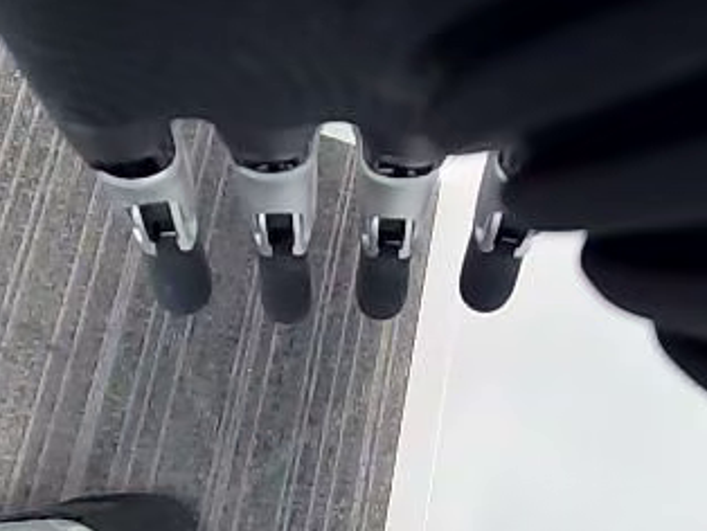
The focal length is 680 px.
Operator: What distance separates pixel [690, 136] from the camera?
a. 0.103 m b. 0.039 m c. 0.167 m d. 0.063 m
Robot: d
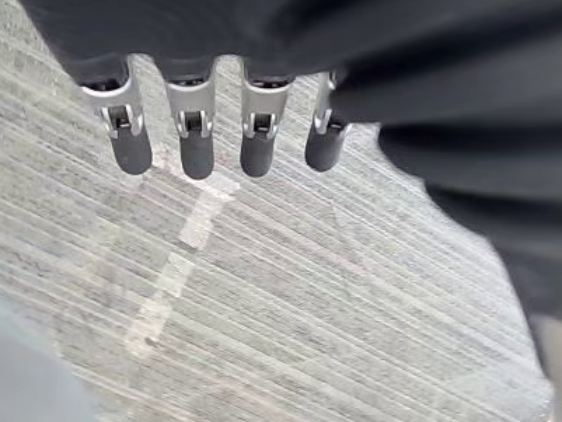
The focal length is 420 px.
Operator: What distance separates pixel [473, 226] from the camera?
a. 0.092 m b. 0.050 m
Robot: a
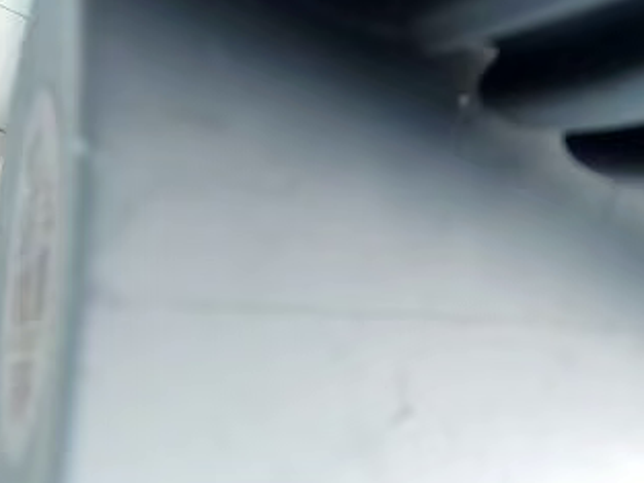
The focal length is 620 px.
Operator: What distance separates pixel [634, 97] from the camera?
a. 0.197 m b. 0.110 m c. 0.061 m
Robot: c
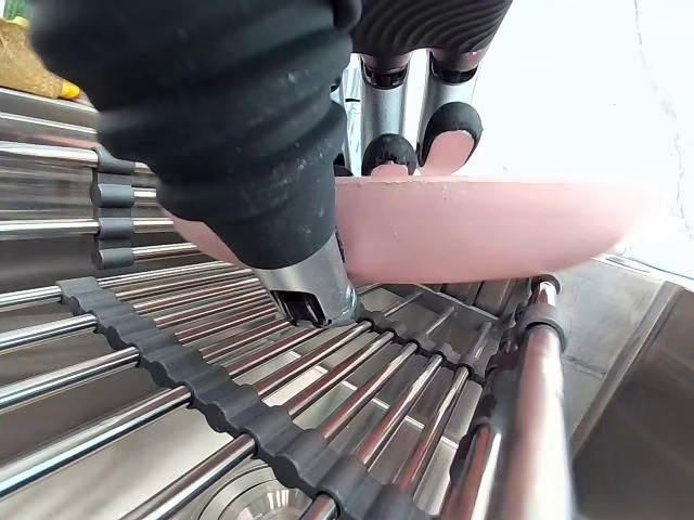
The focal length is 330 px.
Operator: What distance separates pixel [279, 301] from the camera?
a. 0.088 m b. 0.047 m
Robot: a
